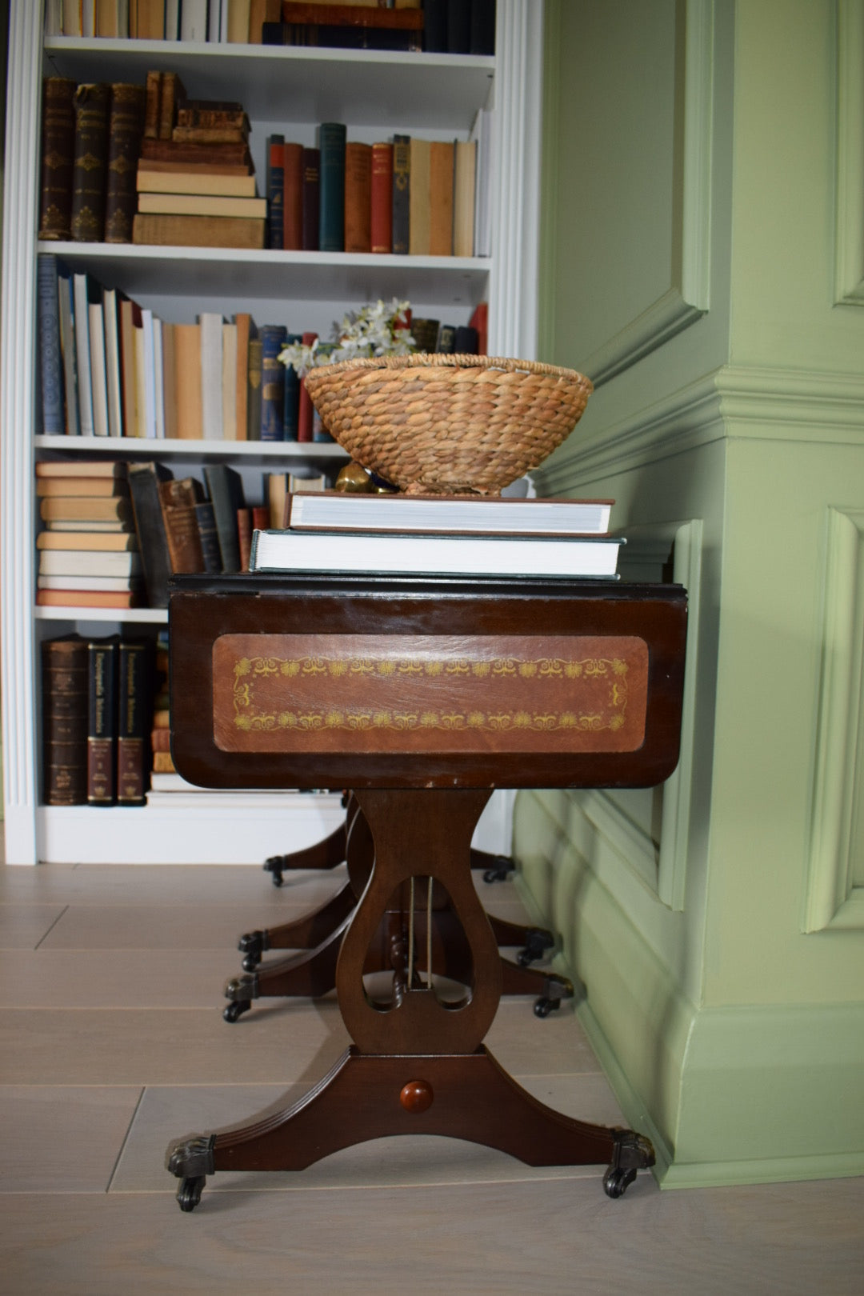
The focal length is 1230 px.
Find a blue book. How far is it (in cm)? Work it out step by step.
Position in the image: (50, 345)
Endpoints: (46, 253), (54, 434)
Span in pixels = sqrt((54 - 46)^2 + (434 - 253)^2) = 181 px
True span: about 26.7 cm
Depth = focal length * true span / span in pixels = 1230 * 26.7 / 181 = 181.4 cm
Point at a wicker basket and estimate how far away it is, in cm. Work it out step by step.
Position in the image: (449, 418)
Endpoints: (319, 412), (578, 420)
Span in pixels = sqrt((578 - 319)^2 + (420 - 412)^2) = 259 px
True span: about 21.6 cm
Depth = focal length * true span / span in pixels = 1230 * 21.6 / 259 = 102.6 cm
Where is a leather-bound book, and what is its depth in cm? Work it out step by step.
Position in the image: (64, 721)
Endpoints: (65, 635), (65, 805)
Span in pixels = 805 - 635 = 170 px
True span: about 25.9 cm
Depth = focal length * true span / span in pixels = 1230 * 25.9 / 170 = 187.4 cm
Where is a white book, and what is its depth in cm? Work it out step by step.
Position in the image: (435, 554)
Endpoints: (251, 551), (617, 559)
Span in pixels = sqrt((617 - 251)^2 + (559 - 551)^2) = 366 px
True span: about 28.7 cm
Depth = focal length * true span / span in pixels = 1230 * 28.7 / 366 = 96.5 cm
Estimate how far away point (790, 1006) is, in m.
1.113
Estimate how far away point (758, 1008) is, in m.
1.105
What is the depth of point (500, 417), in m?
1.017
